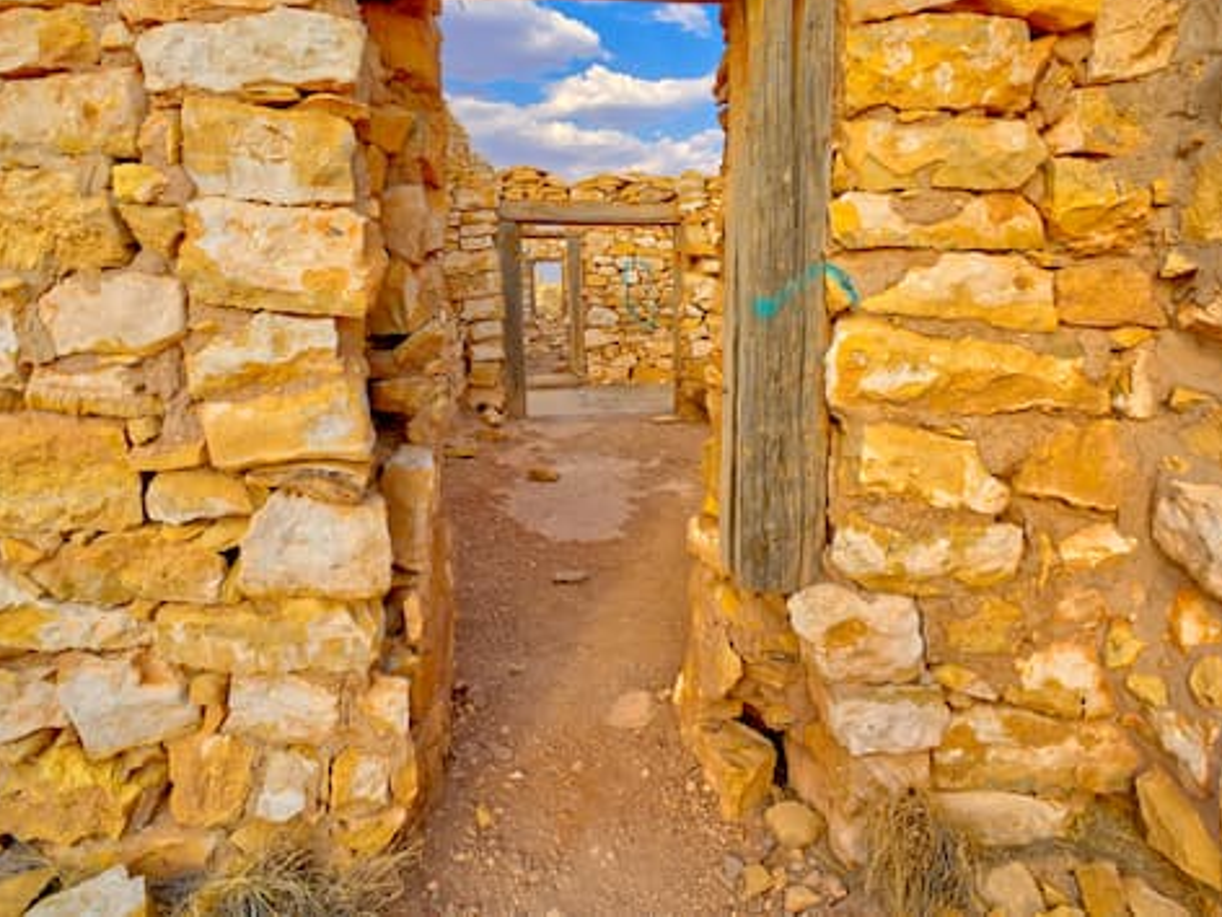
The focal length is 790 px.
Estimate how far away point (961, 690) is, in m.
1.906
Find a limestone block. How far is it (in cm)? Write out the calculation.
Position in the image: (951, 374)
Edge pixels: (827, 358), (1106, 392)
Apparent size = √((1106 − 827)² + (392 − 358)²) = 281 px
Real size ≈ 65.0 cm
Distance from the camera = focal length × real size / apparent size = 790 × 65.0 / 281 = 182.7 cm
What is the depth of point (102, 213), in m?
1.679
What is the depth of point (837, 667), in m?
1.910
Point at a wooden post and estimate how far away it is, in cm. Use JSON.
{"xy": [777, 278], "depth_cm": 189.5}
